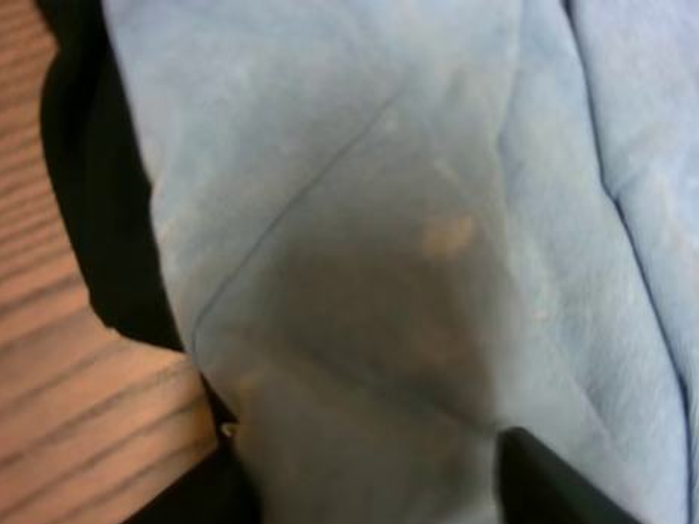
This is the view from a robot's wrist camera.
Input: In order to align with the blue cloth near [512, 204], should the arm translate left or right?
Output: From what I can see, right.
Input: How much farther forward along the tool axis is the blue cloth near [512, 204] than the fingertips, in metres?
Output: The blue cloth near [512, 204] is 0.035 metres ahead.
